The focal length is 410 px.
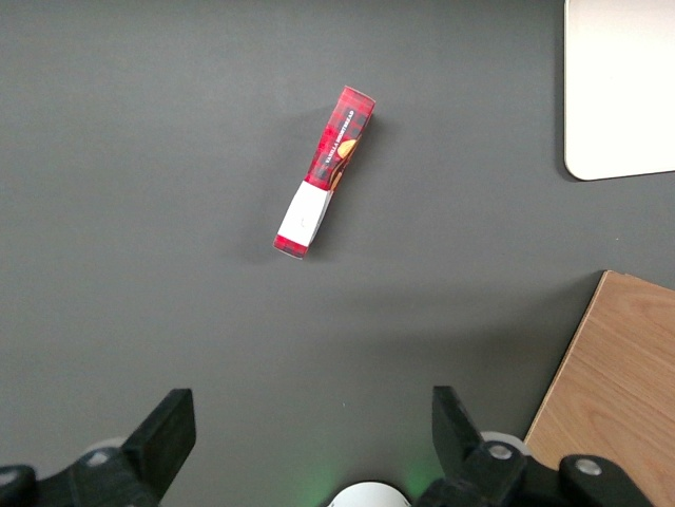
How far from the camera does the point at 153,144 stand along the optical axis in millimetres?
577

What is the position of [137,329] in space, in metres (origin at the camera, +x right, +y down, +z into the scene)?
(-0.313, 0.108, 0.628)

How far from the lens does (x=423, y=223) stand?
0.597m

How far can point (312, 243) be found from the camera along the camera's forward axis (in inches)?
23.74

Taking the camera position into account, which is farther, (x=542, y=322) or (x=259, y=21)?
(x=542, y=322)

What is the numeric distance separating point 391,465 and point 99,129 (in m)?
0.678

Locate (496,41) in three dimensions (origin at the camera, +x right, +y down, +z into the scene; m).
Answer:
(0.211, -0.294, 0.550)

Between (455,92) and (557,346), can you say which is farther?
(557,346)

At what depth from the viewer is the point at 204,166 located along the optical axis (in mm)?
582

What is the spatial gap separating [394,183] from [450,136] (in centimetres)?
10.1

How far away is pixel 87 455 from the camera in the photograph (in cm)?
10.4

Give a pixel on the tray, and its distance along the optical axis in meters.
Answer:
(617,95), 0.561 meters

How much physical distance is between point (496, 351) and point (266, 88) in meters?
0.516

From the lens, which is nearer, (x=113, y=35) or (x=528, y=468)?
(x=528, y=468)

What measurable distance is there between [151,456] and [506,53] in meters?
0.619

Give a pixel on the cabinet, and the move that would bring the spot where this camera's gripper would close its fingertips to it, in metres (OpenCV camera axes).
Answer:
(621, 371), offset (0.372, 0.091, 0.357)

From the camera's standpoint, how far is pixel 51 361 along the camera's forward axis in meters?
0.639

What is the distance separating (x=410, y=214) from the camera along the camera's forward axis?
595 millimetres

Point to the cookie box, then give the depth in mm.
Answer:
[326, 171], 486 mm

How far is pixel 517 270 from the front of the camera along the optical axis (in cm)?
61.0
